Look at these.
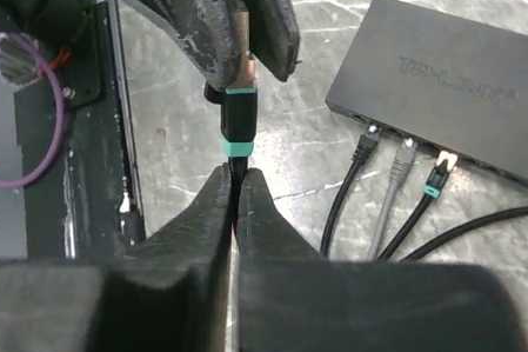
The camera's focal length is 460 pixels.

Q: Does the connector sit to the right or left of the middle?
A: right
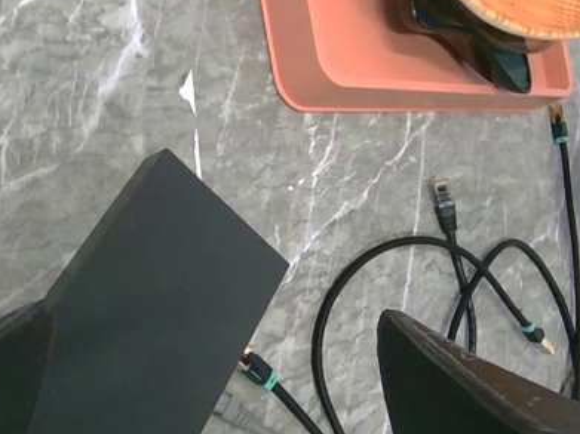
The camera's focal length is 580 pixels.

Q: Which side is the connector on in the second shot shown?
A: right
